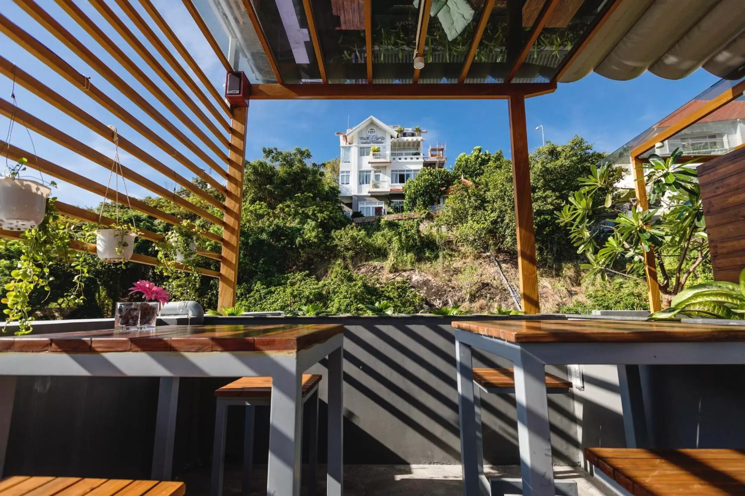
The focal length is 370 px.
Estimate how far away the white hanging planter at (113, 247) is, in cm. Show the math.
Edges: (96, 245), (133, 245)
True span ≈ 14.4 cm
Span in pixels = 133 - 96 = 37 px
Depth = focal length · true span / span in pixels = 370 · 14.4 / 37 = 144.0 cm
